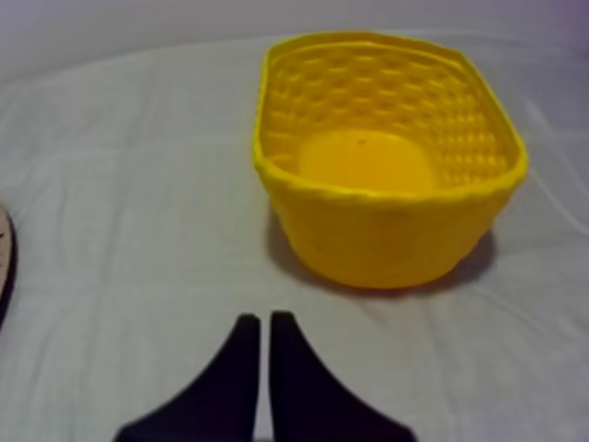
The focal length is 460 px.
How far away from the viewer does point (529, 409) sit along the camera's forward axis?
0.251 metres

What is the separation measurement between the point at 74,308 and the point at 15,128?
29.6 cm

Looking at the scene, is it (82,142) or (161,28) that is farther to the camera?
(161,28)

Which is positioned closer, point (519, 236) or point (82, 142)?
point (519, 236)

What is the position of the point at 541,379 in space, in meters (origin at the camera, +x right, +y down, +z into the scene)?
(0.169, 0.107, 0.266)

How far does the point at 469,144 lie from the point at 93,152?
354mm

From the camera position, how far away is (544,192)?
0.398 metres

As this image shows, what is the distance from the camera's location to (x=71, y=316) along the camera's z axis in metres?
0.293

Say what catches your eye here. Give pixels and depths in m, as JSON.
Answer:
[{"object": "yellow basket", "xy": [380, 247], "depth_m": 0.270}]

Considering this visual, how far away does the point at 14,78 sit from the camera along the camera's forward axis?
554mm

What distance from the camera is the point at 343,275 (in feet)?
0.999

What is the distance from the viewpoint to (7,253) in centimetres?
31.6

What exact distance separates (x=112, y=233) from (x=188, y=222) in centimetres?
6.4

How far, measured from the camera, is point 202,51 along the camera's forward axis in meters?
0.579

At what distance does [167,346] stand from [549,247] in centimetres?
31.4

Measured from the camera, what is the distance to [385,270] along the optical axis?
29.2cm

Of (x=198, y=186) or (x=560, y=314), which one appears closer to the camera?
(x=560, y=314)

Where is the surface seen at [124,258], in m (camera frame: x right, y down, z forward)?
(-0.130, 0.028, 0.333)
